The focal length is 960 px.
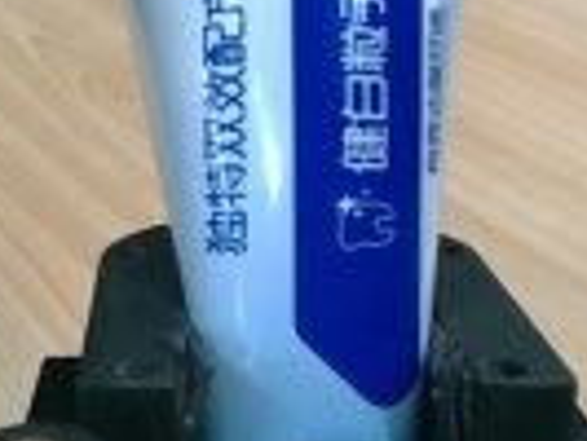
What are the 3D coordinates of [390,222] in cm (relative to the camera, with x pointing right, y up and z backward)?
(0.7, 0.0, -7.8)

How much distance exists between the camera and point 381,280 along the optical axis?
7.9 cm

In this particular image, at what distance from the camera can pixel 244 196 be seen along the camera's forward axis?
3.00 inches

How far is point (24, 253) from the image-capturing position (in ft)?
0.972

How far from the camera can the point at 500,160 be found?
320 millimetres

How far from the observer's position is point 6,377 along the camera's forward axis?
26.1 centimetres

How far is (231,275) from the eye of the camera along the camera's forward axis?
0.077 metres

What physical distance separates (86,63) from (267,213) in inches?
12.23

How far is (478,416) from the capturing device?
0.075 metres

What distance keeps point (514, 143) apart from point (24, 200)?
164mm

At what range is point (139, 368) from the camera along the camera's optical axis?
0.244 feet

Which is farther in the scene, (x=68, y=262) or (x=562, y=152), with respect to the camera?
(x=562, y=152)

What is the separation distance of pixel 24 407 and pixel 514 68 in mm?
210

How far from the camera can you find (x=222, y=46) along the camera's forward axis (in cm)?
7.4

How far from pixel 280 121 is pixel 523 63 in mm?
299

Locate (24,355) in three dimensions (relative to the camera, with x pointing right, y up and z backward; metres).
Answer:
(-0.077, -0.038, -0.267)

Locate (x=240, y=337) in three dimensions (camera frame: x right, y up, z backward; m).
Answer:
(-0.005, -0.010, -0.078)

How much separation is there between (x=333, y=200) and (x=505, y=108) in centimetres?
27.5
